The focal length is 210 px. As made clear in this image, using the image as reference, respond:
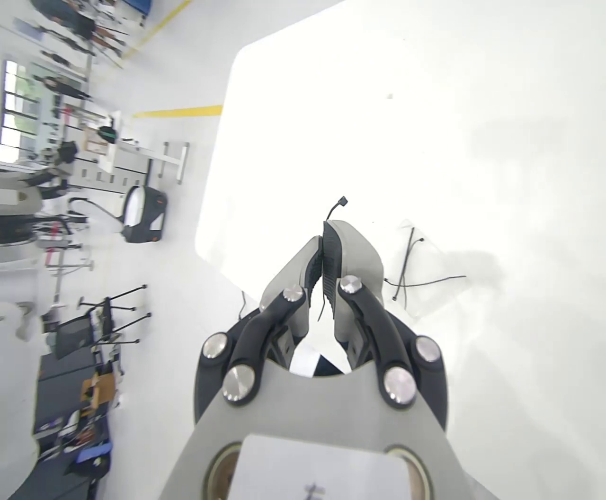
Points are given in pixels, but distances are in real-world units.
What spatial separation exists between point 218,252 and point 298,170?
1.071 feet

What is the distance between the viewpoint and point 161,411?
2.243 metres

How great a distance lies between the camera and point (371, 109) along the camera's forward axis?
12.63 inches

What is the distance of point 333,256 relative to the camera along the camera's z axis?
0.369 feet

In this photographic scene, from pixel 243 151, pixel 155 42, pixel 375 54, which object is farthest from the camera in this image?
pixel 155 42

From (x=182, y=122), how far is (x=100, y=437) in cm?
454.5

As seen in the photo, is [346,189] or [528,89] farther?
[346,189]

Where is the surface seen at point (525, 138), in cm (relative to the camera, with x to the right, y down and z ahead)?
(20.7, -9.7, 21.4)

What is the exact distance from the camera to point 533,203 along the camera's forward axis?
208mm

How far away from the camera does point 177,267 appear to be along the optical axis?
2.306 m

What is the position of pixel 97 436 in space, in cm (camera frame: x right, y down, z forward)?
(-321.5, 290.8, 298.8)

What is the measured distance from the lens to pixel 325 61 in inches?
15.13

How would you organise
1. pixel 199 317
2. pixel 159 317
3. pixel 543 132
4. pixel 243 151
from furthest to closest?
pixel 159 317, pixel 199 317, pixel 243 151, pixel 543 132

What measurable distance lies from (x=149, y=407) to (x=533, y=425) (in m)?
3.624

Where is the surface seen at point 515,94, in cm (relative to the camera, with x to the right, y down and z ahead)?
(20.3, -14.6, 22.0)

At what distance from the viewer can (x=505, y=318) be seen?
0.215 m

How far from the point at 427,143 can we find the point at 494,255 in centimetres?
15.5

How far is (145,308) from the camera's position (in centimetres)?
277.8

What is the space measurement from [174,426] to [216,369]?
3.047 meters

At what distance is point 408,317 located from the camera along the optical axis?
0.887 feet

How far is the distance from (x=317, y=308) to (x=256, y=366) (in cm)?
30.8

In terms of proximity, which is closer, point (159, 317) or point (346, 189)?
point (346, 189)

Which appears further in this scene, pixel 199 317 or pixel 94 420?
pixel 94 420
